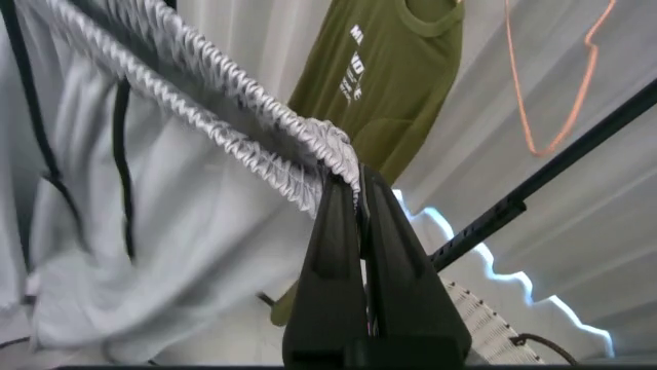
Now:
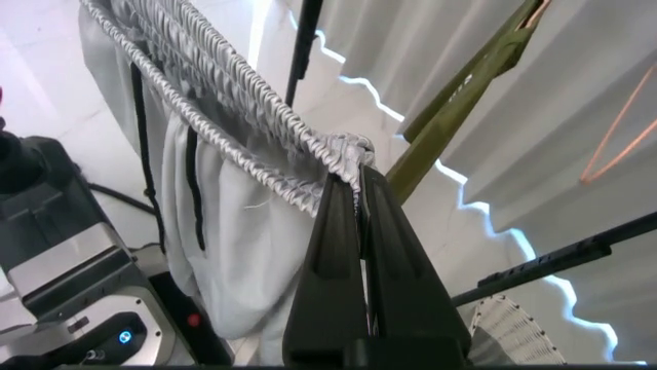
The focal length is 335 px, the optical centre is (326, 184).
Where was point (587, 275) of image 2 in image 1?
[502, 234]
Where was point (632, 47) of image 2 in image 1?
[486, 21]
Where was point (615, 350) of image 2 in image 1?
[532, 293]
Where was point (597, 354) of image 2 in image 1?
[519, 300]
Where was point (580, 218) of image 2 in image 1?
[480, 183]
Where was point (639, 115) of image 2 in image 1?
[505, 81]
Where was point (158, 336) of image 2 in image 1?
out of view
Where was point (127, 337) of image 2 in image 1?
out of view
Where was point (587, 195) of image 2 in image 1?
[481, 161]
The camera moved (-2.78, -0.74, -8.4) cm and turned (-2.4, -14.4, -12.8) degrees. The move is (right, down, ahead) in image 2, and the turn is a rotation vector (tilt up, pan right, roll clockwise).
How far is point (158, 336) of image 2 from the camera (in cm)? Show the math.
Same point in image 1: out of view, so can't triangulate
Depth ≈ 51.0 cm
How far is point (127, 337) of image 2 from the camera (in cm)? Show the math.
Same point in image 1: out of view, so can't triangulate
Depth ≈ 50.2 cm
